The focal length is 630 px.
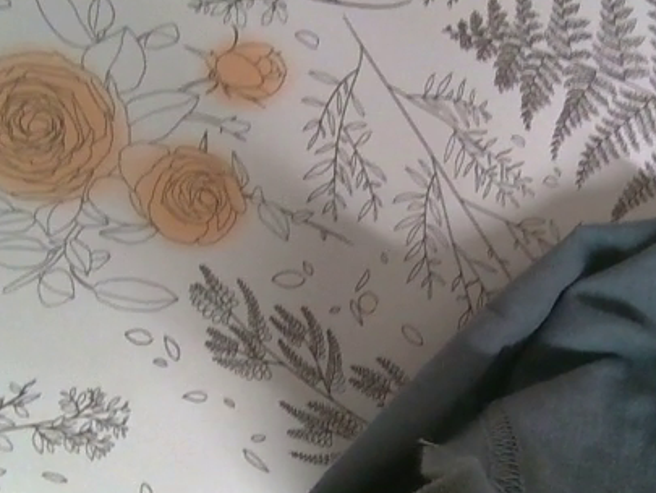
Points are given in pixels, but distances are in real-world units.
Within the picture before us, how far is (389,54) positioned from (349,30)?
0.014 meters

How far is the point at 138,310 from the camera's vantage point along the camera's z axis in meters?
0.172

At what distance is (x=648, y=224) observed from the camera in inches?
7.82

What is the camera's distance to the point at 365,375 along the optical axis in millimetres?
180

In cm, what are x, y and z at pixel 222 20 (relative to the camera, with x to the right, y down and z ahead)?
(-2.9, -6.3, 18.8)

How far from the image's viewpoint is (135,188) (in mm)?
177

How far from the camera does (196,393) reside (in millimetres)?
171

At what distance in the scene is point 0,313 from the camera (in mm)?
166

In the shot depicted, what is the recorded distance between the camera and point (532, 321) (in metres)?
0.182

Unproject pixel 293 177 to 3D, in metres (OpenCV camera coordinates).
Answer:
(-0.009, -0.019, 0.185)

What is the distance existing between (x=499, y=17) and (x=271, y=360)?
131 millimetres

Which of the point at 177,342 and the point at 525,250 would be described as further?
the point at 525,250

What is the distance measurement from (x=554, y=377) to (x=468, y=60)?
102 millimetres

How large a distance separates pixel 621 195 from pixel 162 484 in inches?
6.58

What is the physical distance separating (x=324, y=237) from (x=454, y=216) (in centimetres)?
4.1

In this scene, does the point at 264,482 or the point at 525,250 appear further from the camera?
the point at 525,250

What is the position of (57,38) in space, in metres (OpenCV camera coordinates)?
(-0.070, -0.054, 0.179)

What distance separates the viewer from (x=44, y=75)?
0.177m

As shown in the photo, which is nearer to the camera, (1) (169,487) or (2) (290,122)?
(1) (169,487)

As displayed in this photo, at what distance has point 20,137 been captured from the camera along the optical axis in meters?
0.174
